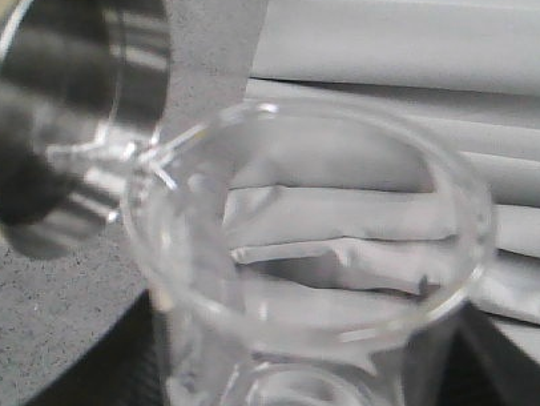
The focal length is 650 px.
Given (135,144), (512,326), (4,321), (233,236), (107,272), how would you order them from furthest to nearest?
(512,326) → (107,272) → (4,321) → (233,236) → (135,144)

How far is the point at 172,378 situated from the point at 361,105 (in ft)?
1.785

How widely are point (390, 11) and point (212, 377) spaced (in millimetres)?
592

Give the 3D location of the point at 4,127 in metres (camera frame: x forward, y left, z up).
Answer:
(0.099, 0.039, 0.011)

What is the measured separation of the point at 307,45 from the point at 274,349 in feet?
1.927

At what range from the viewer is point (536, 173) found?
54.8 centimetres

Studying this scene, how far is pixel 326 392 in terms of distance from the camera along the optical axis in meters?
0.098

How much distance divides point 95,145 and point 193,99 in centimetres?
43.2

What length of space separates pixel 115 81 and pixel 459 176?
1.392 feet

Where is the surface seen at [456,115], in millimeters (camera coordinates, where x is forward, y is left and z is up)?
(610, -178, 84)

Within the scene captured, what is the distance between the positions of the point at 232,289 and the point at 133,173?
0.045 metres

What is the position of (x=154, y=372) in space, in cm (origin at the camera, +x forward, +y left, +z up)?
(9.9, 1.7, -2.5)

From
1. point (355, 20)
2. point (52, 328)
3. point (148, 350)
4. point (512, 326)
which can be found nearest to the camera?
point (148, 350)

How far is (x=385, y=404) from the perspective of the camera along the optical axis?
0.104 m

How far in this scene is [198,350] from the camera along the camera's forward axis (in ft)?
0.324

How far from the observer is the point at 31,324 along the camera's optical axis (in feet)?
1.276

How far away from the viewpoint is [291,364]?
0.093 m

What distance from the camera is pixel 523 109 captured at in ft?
2.008

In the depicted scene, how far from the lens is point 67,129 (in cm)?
11.0

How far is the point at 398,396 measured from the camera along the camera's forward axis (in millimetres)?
103

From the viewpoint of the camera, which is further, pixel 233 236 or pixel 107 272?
pixel 107 272

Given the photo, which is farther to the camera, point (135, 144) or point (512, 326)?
point (512, 326)

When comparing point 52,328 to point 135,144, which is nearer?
point 135,144
